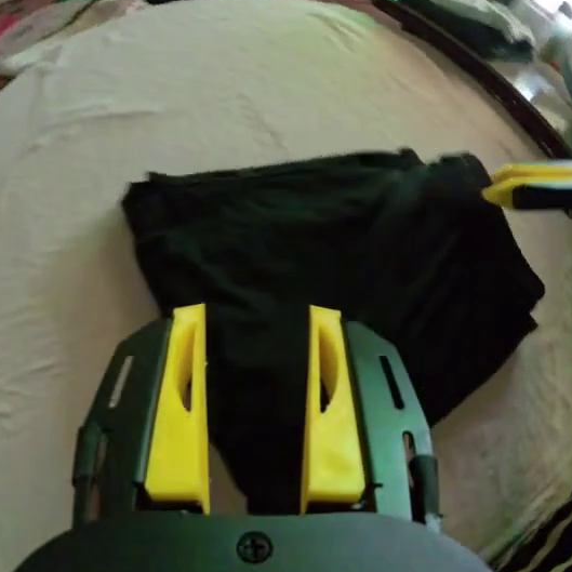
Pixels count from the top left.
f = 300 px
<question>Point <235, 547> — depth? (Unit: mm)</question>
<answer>41</answer>
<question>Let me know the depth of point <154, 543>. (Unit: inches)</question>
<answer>1.6</answer>
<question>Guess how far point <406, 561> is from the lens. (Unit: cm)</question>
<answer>3.9</answer>
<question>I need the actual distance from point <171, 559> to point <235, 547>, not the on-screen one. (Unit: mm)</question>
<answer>12</answer>
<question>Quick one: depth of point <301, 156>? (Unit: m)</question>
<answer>0.332</answer>
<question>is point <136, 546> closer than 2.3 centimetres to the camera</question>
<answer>No.</answer>
